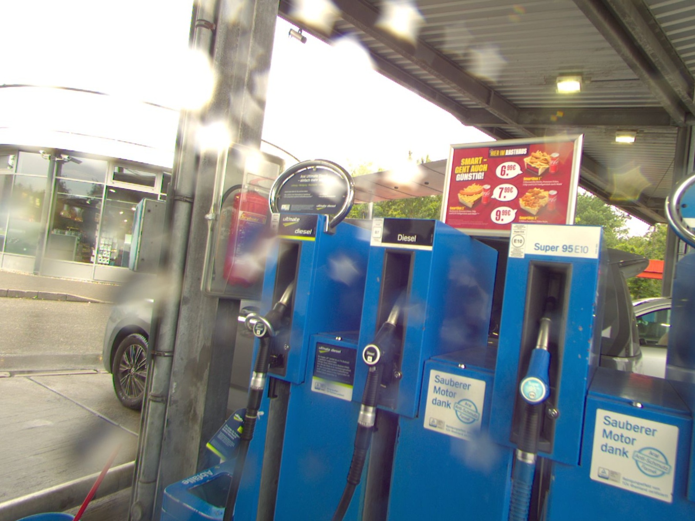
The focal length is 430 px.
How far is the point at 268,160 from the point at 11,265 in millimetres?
15488

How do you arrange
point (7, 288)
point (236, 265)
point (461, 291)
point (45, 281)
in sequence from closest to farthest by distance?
point (461, 291) → point (236, 265) → point (7, 288) → point (45, 281)

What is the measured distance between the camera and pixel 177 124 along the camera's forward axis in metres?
2.22

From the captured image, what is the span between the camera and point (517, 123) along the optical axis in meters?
1.36

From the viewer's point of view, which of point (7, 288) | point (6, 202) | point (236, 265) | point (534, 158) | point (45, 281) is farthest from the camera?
point (6, 202)

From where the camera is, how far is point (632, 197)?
12.7m

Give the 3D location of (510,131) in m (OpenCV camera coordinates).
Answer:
(0.45, -0.34, 1.17)

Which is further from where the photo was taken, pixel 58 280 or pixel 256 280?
pixel 58 280

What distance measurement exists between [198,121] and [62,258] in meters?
14.5

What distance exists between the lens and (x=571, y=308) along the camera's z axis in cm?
211

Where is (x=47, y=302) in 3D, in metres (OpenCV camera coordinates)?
(-6.36, 0.87, 9.53)

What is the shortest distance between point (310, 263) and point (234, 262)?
46 cm

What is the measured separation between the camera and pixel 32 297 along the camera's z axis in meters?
9.64

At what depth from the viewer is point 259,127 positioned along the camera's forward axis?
6.63 ft

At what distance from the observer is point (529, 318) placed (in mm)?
2074

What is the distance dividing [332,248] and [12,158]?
18.2 meters

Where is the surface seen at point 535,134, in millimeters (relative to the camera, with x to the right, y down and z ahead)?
(583, -375, 1303)

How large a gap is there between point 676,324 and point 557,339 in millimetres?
885

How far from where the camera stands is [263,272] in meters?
1.96

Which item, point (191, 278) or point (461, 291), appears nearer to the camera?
point (461, 291)

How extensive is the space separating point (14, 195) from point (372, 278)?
16349mm

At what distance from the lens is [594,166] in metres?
1.19

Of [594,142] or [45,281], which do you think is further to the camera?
[45,281]
